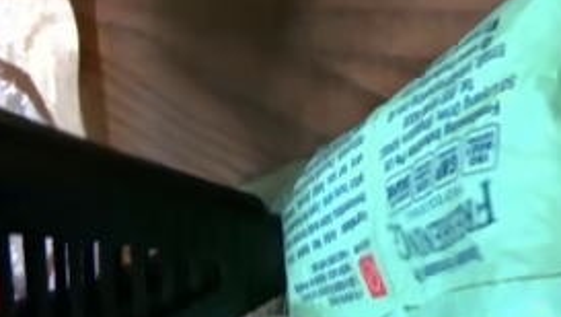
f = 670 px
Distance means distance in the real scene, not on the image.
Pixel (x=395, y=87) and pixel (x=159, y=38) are 9 centimeters apart.
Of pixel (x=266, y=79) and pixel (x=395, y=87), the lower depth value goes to pixel (x=395, y=87).
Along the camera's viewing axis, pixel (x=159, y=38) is 19 centimeters out.
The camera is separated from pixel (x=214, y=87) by 17 centimeters.
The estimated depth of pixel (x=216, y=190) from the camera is 13 centimeters.
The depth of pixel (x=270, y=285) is 13 centimeters.
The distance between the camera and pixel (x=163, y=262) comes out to 12 centimeters.
